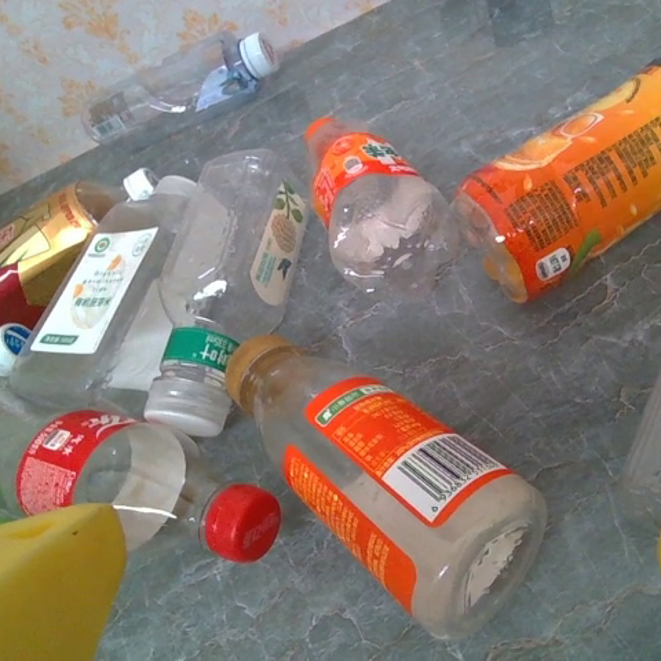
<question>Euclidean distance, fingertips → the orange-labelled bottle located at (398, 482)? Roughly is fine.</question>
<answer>It's 8 cm.</answer>
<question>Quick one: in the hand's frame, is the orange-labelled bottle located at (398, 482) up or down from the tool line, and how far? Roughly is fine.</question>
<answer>Move 5 cm down.</answer>
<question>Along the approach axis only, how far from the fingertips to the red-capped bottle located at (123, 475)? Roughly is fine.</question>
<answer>About 12 cm along the axis.</answer>
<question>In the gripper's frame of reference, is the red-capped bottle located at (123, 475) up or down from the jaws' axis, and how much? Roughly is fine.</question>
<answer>Go 9 cm down.</answer>
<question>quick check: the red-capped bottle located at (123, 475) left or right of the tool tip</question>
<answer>Looks like left.</answer>
